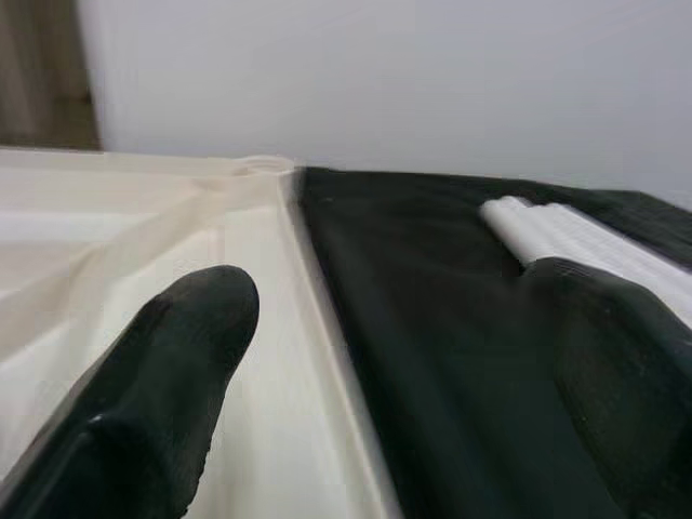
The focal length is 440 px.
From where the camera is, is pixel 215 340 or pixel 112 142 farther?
pixel 112 142

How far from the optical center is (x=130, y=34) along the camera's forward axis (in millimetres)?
380

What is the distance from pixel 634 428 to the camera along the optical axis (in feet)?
0.214

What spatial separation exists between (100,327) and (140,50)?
11.28 inches

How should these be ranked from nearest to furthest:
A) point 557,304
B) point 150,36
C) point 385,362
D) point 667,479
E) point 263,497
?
point 667,479 → point 557,304 → point 263,497 → point 385,362 → point 150,36

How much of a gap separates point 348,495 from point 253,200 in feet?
0.868

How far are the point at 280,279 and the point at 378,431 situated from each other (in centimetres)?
12.0

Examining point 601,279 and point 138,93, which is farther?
point 138,93

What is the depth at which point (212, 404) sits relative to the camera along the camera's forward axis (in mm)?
74

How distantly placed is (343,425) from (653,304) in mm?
137

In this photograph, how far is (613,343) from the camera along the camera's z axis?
7.0 cm

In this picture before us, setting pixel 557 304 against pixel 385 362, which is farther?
pixel 385 362

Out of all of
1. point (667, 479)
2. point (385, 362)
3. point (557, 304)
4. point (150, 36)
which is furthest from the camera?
point (150, 36)

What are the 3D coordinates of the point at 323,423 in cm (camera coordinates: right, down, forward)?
(-1.0, 6.8, 18.2)

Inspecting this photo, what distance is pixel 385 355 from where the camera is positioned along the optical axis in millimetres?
243

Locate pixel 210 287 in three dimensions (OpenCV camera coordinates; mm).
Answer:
(-26, 6, 84)

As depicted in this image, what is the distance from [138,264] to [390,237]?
8.65 inches

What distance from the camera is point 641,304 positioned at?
0.232ft

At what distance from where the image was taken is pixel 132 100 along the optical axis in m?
0.401

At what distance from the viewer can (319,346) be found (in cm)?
22.3

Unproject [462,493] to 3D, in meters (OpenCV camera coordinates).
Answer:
(0.044, 0.091, 0.169)

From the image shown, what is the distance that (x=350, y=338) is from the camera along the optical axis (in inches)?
9.78

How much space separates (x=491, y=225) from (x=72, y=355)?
0.399 m
